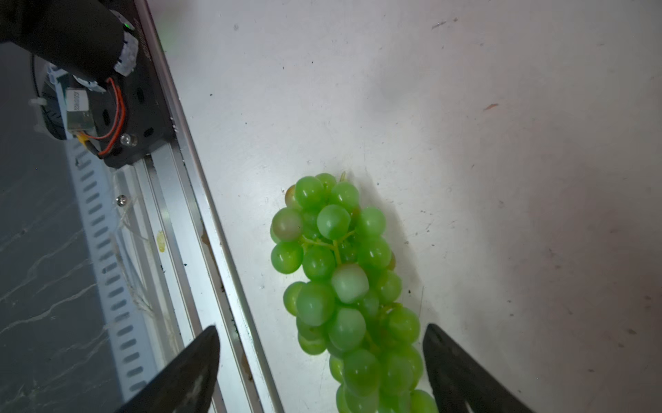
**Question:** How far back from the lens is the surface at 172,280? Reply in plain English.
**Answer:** Depth: 200 mm.

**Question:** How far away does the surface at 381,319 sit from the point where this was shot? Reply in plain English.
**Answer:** About 125 mm from the camera.

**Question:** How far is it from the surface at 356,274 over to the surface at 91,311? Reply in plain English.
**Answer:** Around 254 mm, point to point.

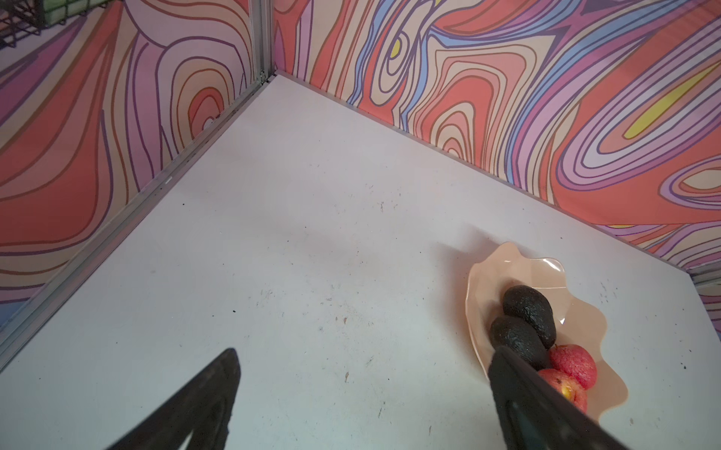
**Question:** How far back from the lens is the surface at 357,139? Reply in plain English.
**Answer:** Depth: 535 mm.

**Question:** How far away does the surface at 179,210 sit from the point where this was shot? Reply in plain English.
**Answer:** About 359 mm from the camera.

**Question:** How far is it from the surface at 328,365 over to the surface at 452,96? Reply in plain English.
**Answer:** Around 528 mm, point to point.

